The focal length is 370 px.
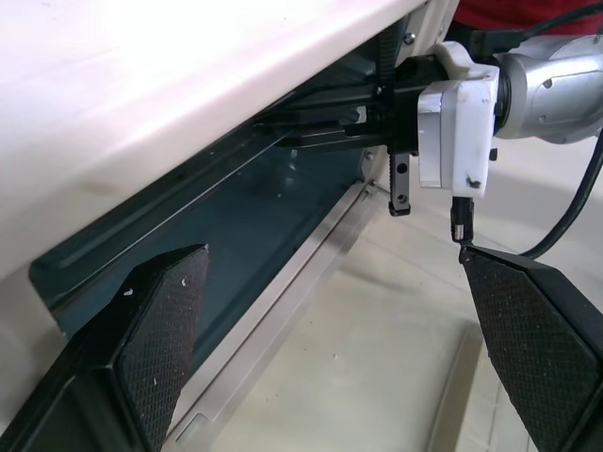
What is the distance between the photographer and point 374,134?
7.76 inches

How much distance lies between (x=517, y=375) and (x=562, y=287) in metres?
0.021

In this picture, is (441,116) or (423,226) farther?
(423,226)

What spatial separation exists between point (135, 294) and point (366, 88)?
165mm

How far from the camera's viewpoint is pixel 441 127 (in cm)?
14.7

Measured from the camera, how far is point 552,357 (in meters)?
0.066

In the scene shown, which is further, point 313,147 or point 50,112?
point 313,147

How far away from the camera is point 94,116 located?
0.213 feet

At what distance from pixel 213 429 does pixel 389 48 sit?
218 mm

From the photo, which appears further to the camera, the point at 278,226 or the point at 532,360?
the point at 278,226

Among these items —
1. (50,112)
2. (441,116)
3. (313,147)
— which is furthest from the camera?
(313,147)

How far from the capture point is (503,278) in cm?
8.2

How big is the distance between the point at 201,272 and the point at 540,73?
197 millimetres

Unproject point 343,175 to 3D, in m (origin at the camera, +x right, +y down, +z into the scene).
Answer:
(0.034, -0.042, 0.303)

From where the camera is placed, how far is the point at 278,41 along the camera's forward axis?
0.098 meters

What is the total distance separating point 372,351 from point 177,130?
0.205m

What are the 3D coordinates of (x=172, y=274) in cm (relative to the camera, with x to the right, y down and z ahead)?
(-2.7, 1.0, 7.9)

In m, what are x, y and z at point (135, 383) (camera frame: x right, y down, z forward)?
(-0.028, 0.026, 0.061)

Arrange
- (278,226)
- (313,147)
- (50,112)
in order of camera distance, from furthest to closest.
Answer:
(278,226), (313,147), (50,112)

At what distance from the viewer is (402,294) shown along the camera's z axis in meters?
0.273

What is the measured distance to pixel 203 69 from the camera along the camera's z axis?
0.269 ft

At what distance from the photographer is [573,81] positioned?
0.188 metres

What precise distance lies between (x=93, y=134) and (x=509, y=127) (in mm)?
209
